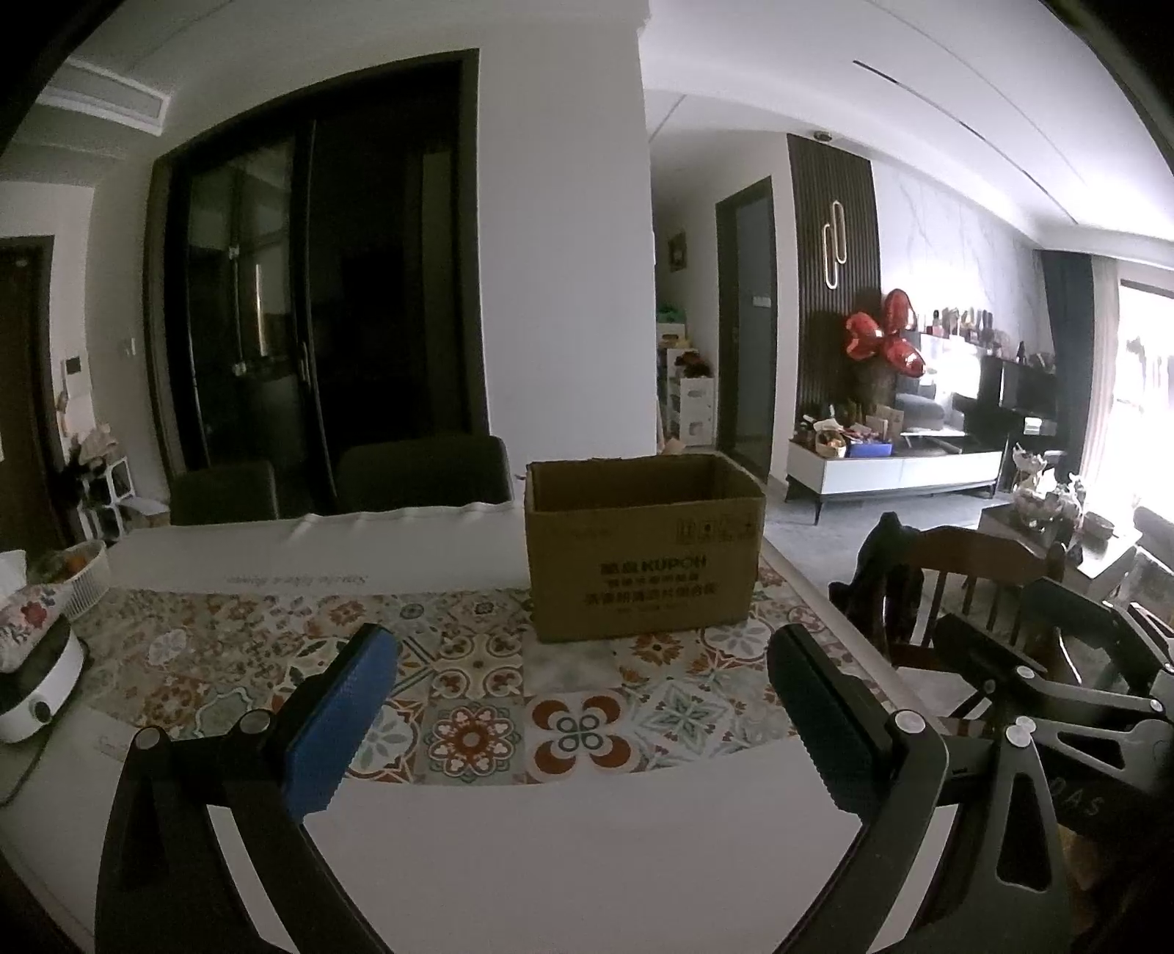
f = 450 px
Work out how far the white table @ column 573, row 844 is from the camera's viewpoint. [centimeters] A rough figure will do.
About 24 centimeters

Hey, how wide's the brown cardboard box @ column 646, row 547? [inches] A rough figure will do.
About 9 inches

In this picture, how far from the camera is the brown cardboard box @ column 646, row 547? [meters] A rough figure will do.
About 0.42 meters

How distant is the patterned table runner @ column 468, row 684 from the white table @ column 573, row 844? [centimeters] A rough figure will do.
About 20 centimeters

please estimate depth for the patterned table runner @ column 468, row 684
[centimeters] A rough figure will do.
About 40 centimeters

